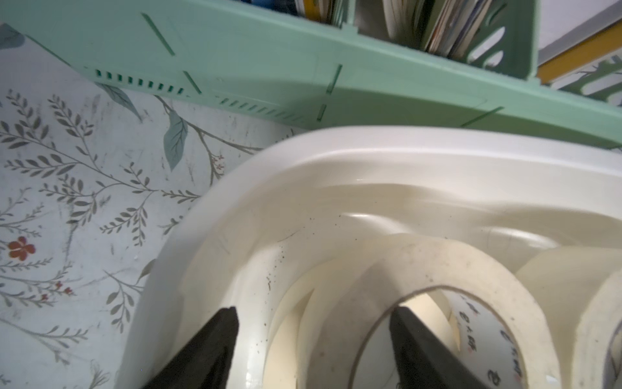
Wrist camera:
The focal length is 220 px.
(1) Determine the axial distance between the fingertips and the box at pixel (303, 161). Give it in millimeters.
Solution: 10 mm
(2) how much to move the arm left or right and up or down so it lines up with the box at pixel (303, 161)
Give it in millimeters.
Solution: Left: 3 mm, then up: 63 mm
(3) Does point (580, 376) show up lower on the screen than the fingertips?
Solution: Yes
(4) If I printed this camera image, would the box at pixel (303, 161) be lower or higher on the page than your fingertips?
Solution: Higher
